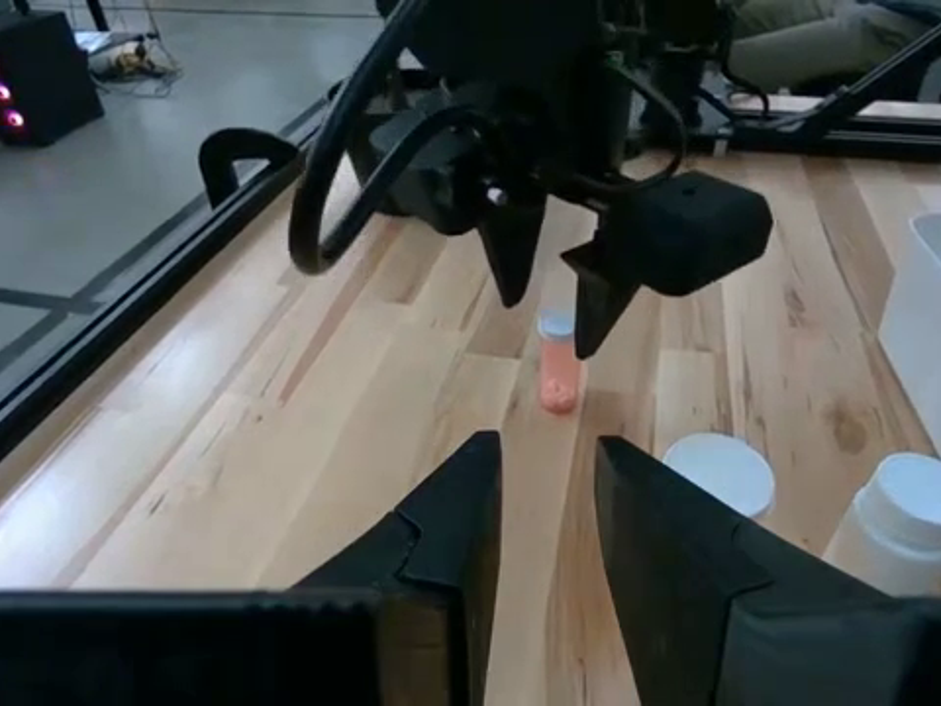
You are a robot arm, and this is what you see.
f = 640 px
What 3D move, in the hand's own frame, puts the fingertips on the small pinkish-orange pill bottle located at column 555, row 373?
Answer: 21 millimetres to the right, 76 millimetres down, 241 millimetres forward
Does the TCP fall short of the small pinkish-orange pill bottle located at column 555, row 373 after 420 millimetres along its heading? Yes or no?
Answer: no
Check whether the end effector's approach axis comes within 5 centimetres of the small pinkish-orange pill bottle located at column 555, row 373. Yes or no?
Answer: no
